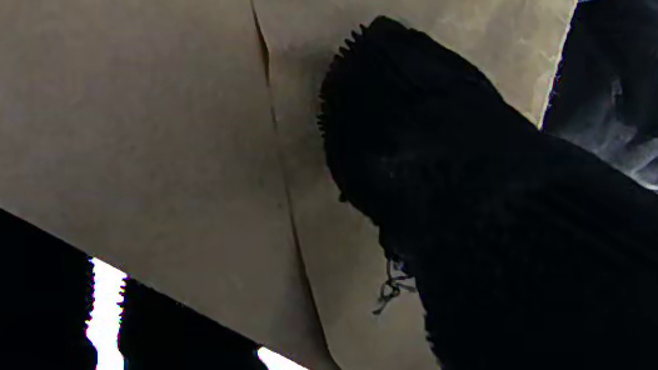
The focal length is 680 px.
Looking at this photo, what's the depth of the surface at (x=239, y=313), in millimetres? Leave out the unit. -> 102
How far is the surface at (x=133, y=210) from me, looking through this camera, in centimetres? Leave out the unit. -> 9.3
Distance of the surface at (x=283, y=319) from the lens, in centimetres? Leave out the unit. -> 10.6
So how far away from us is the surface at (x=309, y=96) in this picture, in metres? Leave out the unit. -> 0.104
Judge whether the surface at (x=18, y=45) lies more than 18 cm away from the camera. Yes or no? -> no
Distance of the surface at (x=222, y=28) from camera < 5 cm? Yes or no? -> no
